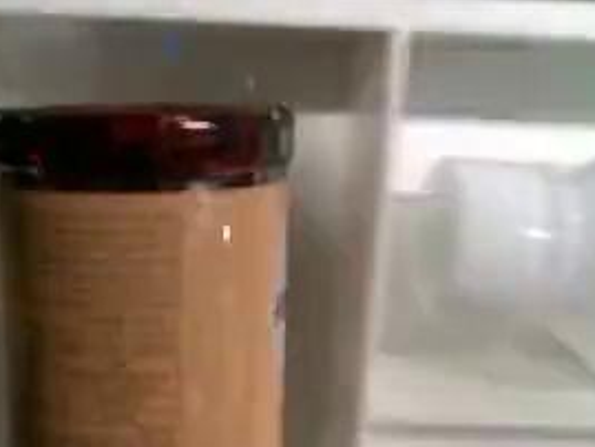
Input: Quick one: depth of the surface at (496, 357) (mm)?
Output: 165
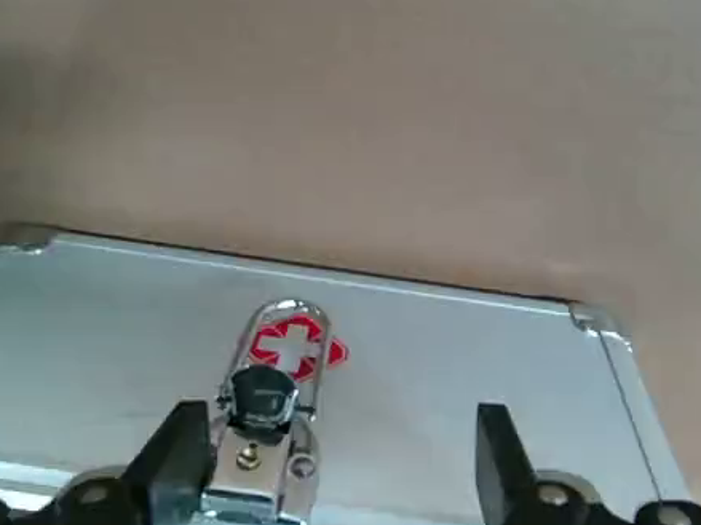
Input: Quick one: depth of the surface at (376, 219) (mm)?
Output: 238
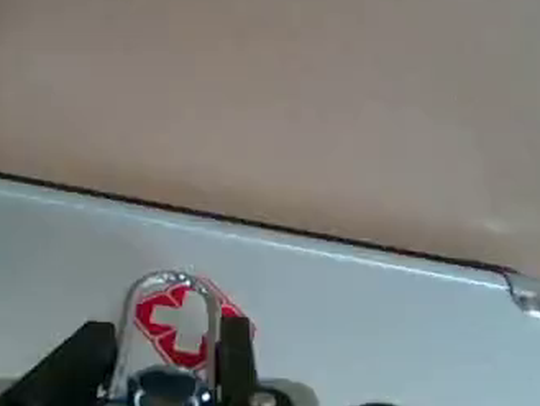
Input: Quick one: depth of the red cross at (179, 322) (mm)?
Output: 175
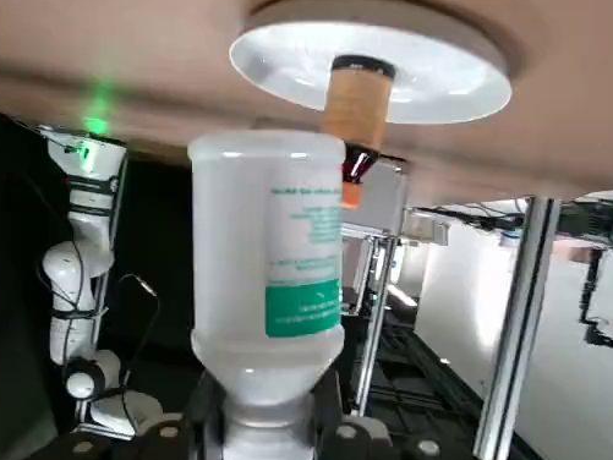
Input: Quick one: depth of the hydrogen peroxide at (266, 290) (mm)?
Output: 123
